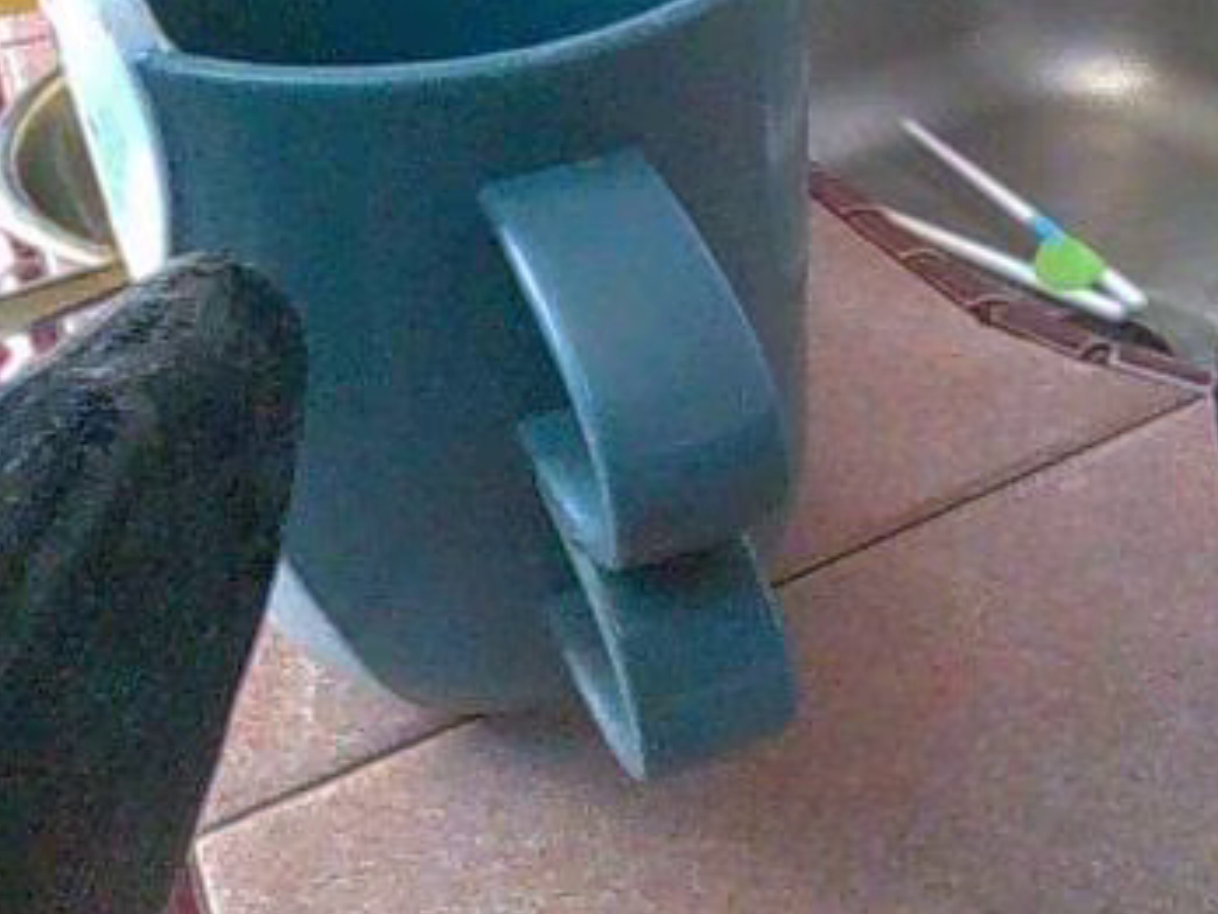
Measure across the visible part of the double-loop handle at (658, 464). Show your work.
True size: about 5.4 cm
Opposite edges: (606, 157), (708, 758)
Size in pixels = sqrt((708 - 606)^2 + (758 - 157)^2) = 610 px
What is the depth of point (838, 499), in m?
0.206
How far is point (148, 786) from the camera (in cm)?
7.3
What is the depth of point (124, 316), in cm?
8.2
